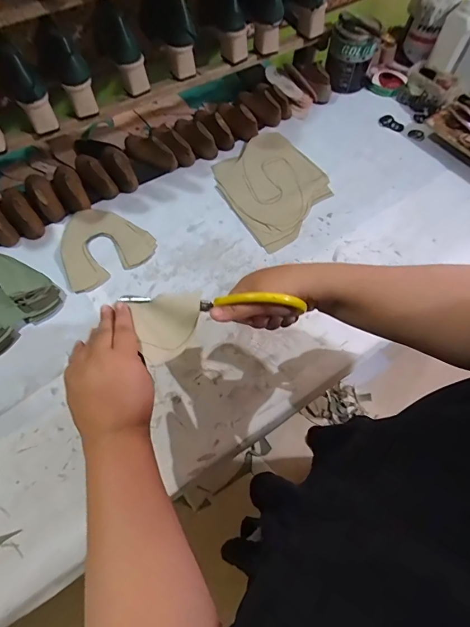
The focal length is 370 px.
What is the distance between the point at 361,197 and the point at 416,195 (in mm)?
120

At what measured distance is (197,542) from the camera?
115.2cm

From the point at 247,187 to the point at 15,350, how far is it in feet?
1.78

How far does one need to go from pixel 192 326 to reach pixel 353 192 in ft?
1.76

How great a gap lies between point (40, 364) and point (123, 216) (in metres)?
0.33

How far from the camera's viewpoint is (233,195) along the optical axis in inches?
30.65

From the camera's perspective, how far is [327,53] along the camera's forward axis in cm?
88.9

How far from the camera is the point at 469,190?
78.9cm

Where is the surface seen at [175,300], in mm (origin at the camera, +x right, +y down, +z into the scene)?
(-71, -15, 435)

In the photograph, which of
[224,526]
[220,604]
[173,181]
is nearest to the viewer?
[173,181]

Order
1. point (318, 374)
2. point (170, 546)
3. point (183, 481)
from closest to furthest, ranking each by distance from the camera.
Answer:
1. point (170, 546)
2. point (183, 481)
3. point (318, 374)

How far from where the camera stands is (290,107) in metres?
0.89

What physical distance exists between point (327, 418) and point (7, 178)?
124.8cm

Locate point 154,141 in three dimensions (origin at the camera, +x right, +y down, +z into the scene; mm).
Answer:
(-171, -367, 779)

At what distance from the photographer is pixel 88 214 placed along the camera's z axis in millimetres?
745

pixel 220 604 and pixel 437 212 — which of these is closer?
pixel 437 212

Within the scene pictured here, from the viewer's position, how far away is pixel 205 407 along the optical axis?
23.03 inches

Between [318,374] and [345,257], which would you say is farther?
[345,257]

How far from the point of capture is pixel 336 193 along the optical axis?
0.77 m

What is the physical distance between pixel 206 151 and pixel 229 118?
0.388 feet

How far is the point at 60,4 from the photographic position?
0.55m

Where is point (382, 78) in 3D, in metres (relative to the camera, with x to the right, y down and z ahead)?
(0.382, -0.609, 0.945)

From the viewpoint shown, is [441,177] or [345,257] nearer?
[345,257]
